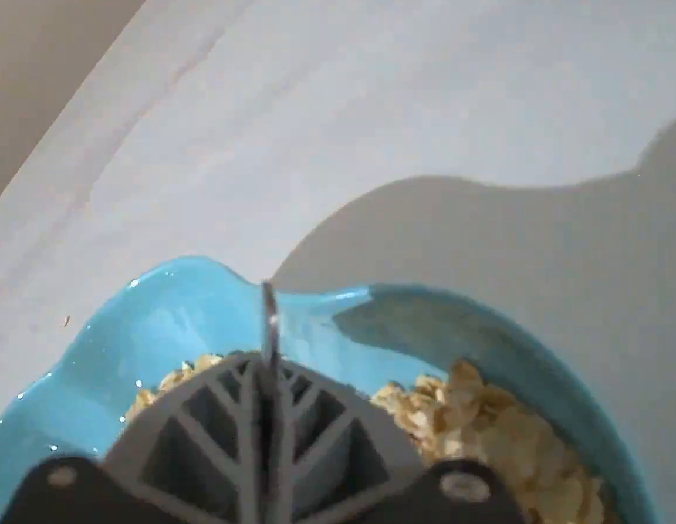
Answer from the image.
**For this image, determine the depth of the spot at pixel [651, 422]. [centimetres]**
I'd say 12.0 centimetres.

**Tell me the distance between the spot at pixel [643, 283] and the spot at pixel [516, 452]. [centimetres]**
Roughly 5.2 centimetres.

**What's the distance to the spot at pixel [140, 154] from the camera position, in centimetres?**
41.5 centimetres from the camera.

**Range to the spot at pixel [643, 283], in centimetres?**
The spot at pixel [643, 283] sits about 13.6 centimetres away.

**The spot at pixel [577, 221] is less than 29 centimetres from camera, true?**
Yes.

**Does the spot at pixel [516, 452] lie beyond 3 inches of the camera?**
Yes.

